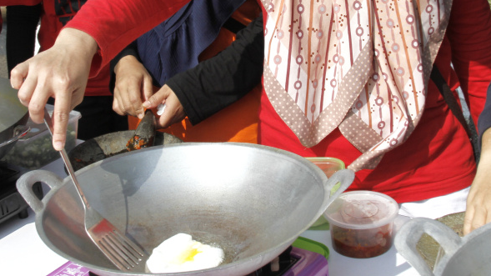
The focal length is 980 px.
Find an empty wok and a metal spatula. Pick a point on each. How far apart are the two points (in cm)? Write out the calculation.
Empty wok: at (189, 204), depth ≈ 132.1 cm
Metal spatula: at (102, 226), depth ≈ 125.5 cm
Difference across the image ≈ 11.0 cm
Depth difference = 132.1 − 125.5 = 6.6 cm
Straight-line distance = √(difference across the image² + depth difference²) = √(11.0² + 6.6²) = 12.8 cm
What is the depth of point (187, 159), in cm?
133.5
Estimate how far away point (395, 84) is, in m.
1.542
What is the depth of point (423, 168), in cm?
157.1
